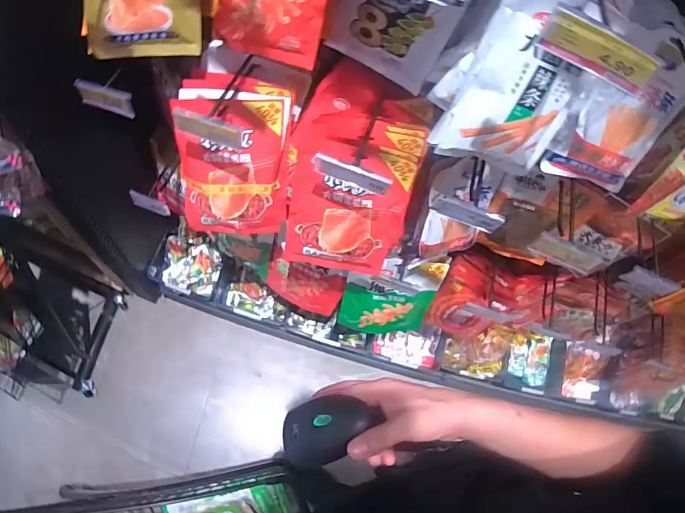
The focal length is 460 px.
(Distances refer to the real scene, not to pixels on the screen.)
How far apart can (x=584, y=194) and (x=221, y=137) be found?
555 mm

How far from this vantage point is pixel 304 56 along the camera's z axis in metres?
0.554

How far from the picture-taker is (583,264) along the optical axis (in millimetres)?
584

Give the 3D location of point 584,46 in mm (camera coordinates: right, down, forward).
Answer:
(183, -164, 290)

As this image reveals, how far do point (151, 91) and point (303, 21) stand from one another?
1.646 ft

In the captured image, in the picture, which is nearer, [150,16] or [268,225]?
[150,16]

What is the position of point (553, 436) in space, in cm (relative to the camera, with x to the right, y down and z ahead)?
(19.4, 17.1, 37.3)

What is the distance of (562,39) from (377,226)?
1.444ft

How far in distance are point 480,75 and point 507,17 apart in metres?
0.074

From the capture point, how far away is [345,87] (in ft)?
2.109

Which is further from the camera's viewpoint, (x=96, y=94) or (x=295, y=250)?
(x=295, y=250)

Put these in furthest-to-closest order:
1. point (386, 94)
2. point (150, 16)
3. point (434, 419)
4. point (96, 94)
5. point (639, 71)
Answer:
point (386, 94) > point (96, 94) > point (150, 16) > point (434, 419) > point (639, 71)

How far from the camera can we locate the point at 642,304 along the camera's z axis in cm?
104.1

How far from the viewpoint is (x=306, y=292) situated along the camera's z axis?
1028mm

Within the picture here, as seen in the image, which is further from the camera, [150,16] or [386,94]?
[386,94]

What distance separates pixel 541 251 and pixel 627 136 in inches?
7.93

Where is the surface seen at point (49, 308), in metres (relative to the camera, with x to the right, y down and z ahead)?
(-0.964, 0.168, 1.267)

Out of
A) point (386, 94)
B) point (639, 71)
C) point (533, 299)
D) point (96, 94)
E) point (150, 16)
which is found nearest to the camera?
point (639, 71)

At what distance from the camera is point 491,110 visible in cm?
45.6

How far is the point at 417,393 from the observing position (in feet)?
1.336

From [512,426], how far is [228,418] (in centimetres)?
110.9

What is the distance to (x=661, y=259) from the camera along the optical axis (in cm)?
88.9

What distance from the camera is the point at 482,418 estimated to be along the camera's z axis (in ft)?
1.282
